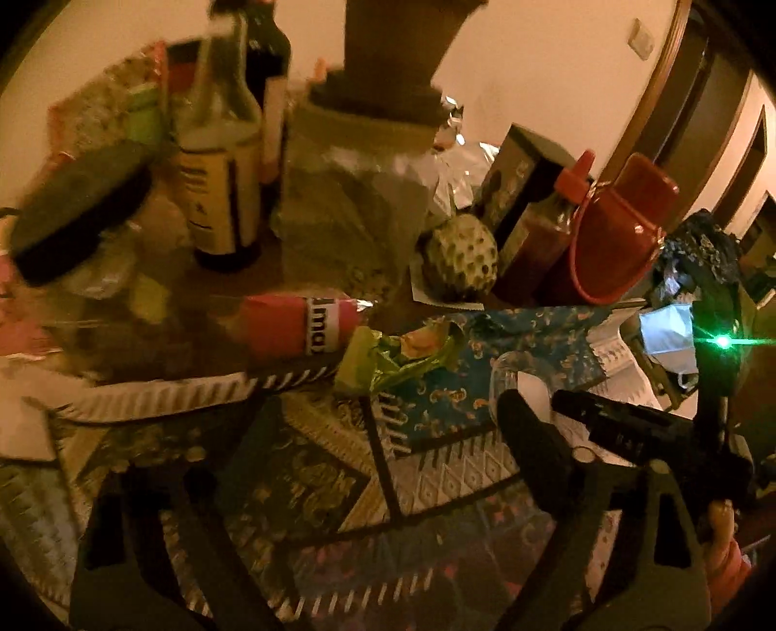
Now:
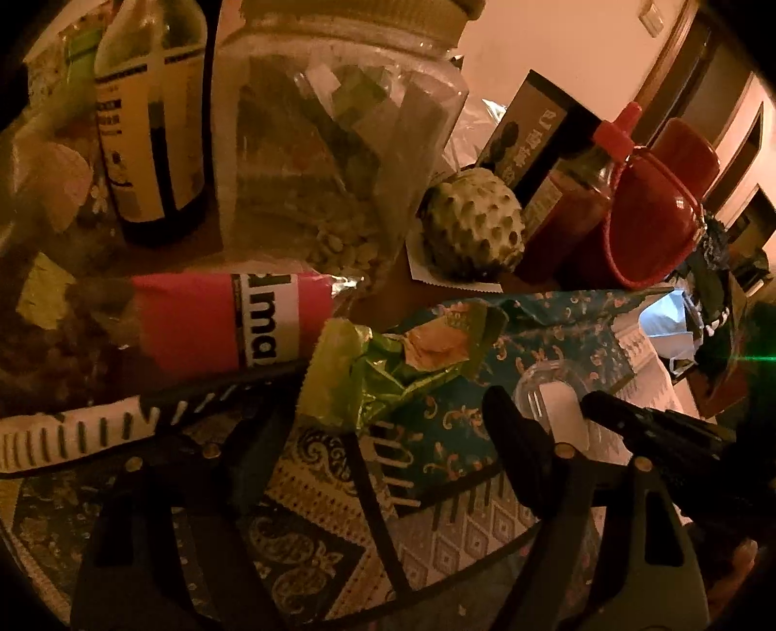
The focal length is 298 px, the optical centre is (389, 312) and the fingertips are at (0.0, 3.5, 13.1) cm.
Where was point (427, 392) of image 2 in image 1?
[420, 376]
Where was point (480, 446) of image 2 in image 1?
[456, 415]
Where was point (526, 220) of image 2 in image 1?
[502, 253]
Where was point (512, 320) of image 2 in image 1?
[485, 329]
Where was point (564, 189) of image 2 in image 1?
[531, 228]
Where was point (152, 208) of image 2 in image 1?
[225, 245]
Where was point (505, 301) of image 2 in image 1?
[478, 315]
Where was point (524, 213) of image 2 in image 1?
[501, 248]
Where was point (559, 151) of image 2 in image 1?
[530, 196]
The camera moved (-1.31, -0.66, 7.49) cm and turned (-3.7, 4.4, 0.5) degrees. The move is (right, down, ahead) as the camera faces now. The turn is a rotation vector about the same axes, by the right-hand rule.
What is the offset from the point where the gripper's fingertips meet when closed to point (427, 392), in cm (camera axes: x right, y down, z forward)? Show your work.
Match in image 1: (420, 376)
Lens distortion: small
Without the rotation = (420, 376) rotated by (3.7, -4.4, -0.5) degrees = (397, 356)
Disparity in y = 356 - 392 = -36 px
Pixels from centre = 356 - 312 = 44 px
Depth = (focal length * move down - pixels from centre * move ahead) / disparity = (298 * (-0.66) - 44 * 7.49) / (-36) = (-196.68 - 329.56) / (-36) = -526.24 / (-36) = 14.6 cm
Right of the camera ≈ 2.0 cm
Down from the camera ≈ 4.0 cm
From the fingertips = (right, down, depth) - fingertips = (2.0, 4.0, 14.6) - (0.0, 3.5, 13.1) = (2.0, 0.5, 1.5) cm
Would closing now pinch that exact spot? maybe
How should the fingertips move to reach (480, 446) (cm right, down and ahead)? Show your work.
Match in image 1: (456, 415)
Lens distortion: too large to triangulate
Estimated depth ≈ 13.7 cm
Right of the camera ≈ 4.7 cm
Down from the camera ≈ 6.9 cm
From the fingertips = (right, down, depth) - fingertips = (4.7, 6.9, 13.7) - (0.0, 3.5, 13.1) = (4.7, 3.4, 0.6) cm
Would closing now pinch that exact spot? no
